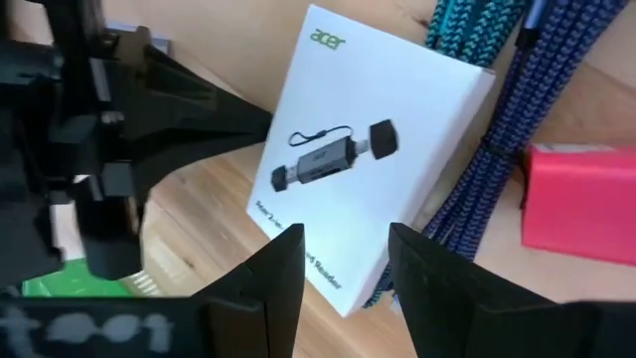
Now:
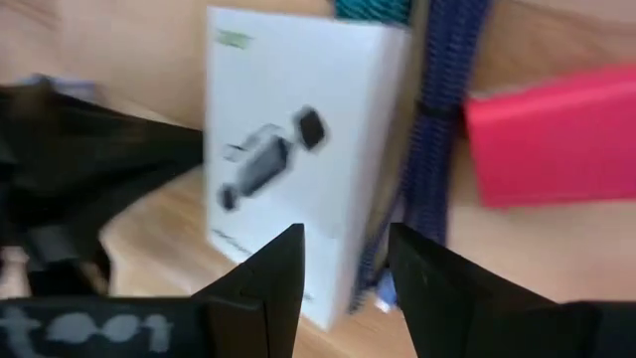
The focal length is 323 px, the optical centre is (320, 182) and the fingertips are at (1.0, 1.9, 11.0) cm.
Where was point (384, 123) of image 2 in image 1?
[451, 151]
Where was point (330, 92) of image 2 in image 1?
[411, 113]
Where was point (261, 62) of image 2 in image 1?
[347, 66]
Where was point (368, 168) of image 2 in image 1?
[426, 185]
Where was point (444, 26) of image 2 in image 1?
[531, 80]
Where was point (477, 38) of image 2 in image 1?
[555, 97]
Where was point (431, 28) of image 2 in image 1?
[517, 79]
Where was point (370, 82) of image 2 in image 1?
[453, 114]
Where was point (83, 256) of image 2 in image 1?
[136, 196]
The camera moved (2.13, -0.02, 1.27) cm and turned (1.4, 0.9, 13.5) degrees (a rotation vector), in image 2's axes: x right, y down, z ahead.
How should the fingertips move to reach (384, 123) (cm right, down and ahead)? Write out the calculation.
Same point in image 1: (451, 151)
Lens distortion: small
Without the rotation = (451, 151) rotated by (-1.4, -0.9, -13.5) degrees = (435, 130)
Parallax in x = 435 - 384 = 51 px
Pixels from centre = 435 - 320 = 115 px
Depth = (focal length × move right - pixels from centre × move ahead) / parallax = (323 × 2.13 - 115 × 1.27) / 51 = (687.99 - 146.05) / 51 = 541.94 / 51 = 10.6 cm
Right of the camera = (x - centre x) × depth / focal length = (384 - 320) × 10.6 / 323 = 2.1 cm
Down from the camera = (y - centre y) × depth / focal length = (123 - 182) × 10.6 / 323 = -1.9 cm
From the fingertips = (right, down, depth) - fingertips = (2.1, -1.9, 10.6) - (1.0, 1.9, 11.0) = (1.1, -3.8, -0.4) cm
Would the fingertips close on that exact spot? no
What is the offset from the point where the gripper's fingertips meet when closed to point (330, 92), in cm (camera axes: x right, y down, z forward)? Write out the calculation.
Same point in image 1: (411, 113)
Lens distortion: small
Without the rotation = (411, 113) rotated by (-1.4, -0.9, -13.5) degrees = (388, 103)
Parallax in x = 388 - 330 = 58 px
Pixels from centre = 388 - 320 = 68 px
Depth = (focal length × move right - pixels from centre × move ahead) / parallax = (323 × 2.13 - 68 × 1.27) / 58 = (687.99 - 86.36) / 58 = 601.63 / 58 = 10.4 cm
Right of the camera = (x - centre x) × depth / focal length = (330 - 320) × 10.4 / 323 = 0.3 cm
Down from the camera = (y - centre y) × depth / focal length = (92 - 182) × 10.4 / 323 = -2.9 cm
From the fingertips = (right, down, depth) - fingertips = (0.3, -2.9, 10.4) - (1.0, 1.9, 11.0) = (-0.7, -4.8, -0.6) cm
Would the fingertips close on that exact spot? no
